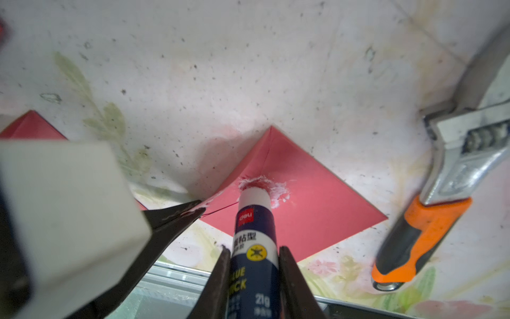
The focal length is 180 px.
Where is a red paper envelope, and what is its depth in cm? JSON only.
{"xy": [321, 212], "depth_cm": 13.7}
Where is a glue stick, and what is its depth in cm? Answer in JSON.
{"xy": [254, 280], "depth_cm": 7.3}
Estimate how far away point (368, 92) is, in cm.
8.8
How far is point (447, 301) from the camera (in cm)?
18.3
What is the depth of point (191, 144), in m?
0.122
